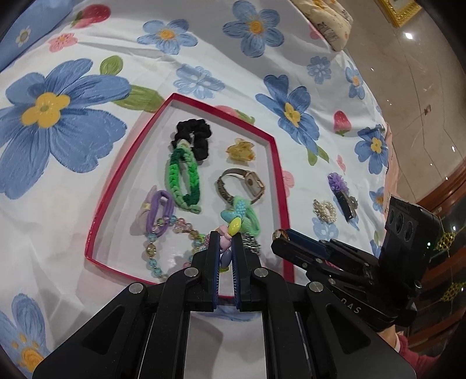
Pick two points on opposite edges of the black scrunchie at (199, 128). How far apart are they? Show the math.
Actual span ≈ 4.8 cm
Opposite edges: (174, 135), (207, 141)
Span in the image = √((207 − 174)² + (141 − 135)²) = 34 px
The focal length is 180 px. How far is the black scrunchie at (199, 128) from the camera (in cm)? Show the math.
Distance = focal length × actual span / span in the image = 180 × 4.8 / 34 = 25.4 cm
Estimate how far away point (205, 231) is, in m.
0.20
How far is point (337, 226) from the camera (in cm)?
35.8
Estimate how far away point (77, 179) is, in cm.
14.2
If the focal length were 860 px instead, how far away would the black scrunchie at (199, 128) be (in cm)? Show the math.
Distance = focal length × actual span / span in the image = 860 × 4.8 / 34 = 121.4 cm
